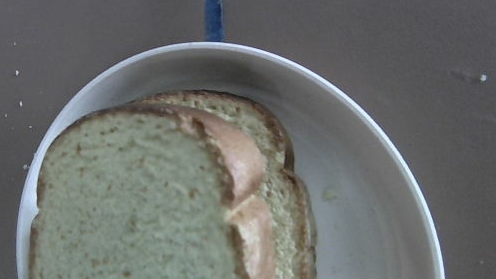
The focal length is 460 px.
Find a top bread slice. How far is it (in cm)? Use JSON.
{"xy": [152, 264], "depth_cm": 15.0}
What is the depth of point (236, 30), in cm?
22.6
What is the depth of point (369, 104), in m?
0.20
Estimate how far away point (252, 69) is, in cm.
20.1
